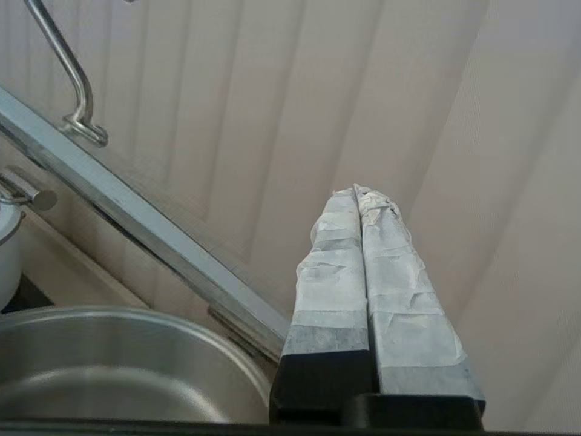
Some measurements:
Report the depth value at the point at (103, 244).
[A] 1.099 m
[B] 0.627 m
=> [B]
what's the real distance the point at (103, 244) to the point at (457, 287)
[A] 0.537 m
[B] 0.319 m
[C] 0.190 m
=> [A]
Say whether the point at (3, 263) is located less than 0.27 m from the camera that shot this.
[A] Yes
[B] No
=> [B]
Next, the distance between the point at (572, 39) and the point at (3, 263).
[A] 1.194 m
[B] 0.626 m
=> [B]
